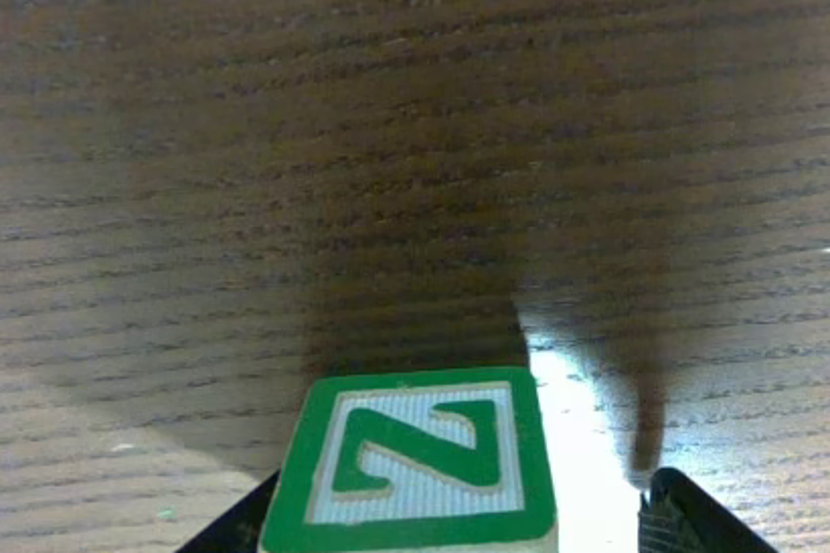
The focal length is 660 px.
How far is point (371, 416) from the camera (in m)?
0.080
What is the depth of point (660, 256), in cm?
8.3
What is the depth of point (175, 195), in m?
0.078
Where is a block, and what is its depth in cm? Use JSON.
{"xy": [409, 523], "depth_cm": 6.6}
